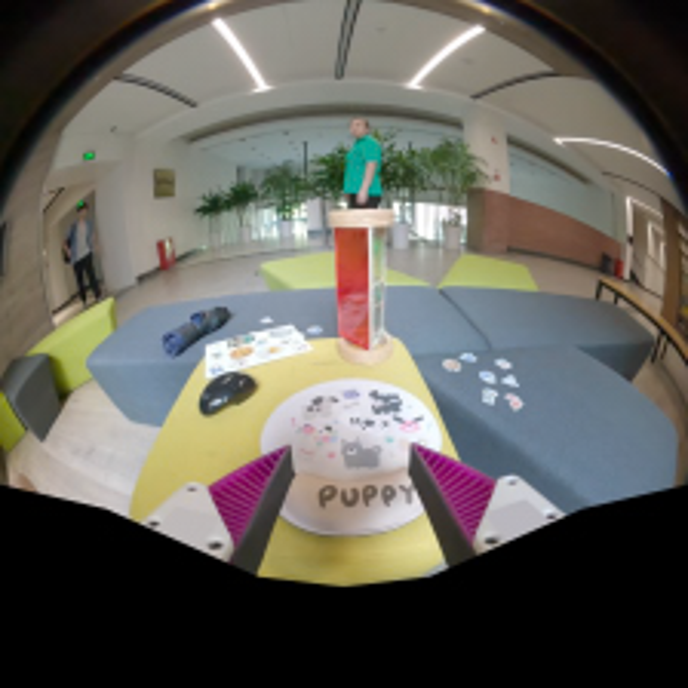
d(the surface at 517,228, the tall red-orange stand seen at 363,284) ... 5287 millimeters
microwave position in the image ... Not found
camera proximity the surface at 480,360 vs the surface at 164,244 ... The surface at 480,360
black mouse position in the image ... 228,391
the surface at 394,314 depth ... 766 millimeters
